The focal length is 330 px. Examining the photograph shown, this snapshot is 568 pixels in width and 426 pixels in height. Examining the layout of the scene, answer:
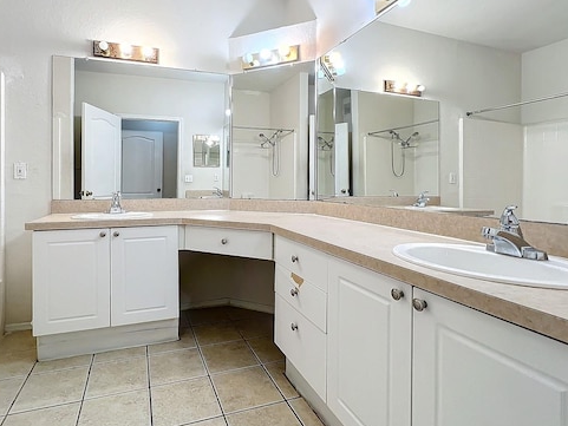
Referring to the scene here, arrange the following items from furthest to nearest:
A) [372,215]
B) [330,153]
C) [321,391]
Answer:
[330,153] → [372,215] → [321,391]

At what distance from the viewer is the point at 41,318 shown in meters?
1.72

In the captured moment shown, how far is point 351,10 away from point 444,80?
0.93 meters

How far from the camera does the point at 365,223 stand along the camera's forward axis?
1867 millimetres

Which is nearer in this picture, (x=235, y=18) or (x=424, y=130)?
(x=424, y=130)

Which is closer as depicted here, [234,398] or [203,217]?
[234,398]

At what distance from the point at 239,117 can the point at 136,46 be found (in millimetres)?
915

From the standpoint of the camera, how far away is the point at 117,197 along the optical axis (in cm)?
218

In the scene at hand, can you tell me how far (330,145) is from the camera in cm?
226

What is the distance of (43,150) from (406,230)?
233 centimetres

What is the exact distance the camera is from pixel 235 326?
239cm

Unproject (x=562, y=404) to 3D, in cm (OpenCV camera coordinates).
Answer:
(46, 31, 62)

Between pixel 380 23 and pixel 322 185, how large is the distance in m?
1.05

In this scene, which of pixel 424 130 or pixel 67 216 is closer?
pixel 424 130

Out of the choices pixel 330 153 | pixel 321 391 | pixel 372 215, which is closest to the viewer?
pixel 321 391

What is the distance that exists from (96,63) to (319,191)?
1.86 m

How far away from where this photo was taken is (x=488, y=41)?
4.18 ft

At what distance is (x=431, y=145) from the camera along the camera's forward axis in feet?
5.06

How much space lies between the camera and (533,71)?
1.15 metres

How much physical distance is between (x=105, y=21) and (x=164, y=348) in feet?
7.52

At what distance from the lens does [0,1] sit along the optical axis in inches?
74.3

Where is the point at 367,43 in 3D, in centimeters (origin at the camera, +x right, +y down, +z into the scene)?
(47, -98, 186)

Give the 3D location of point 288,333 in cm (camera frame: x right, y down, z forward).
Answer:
(1, 57, 161)
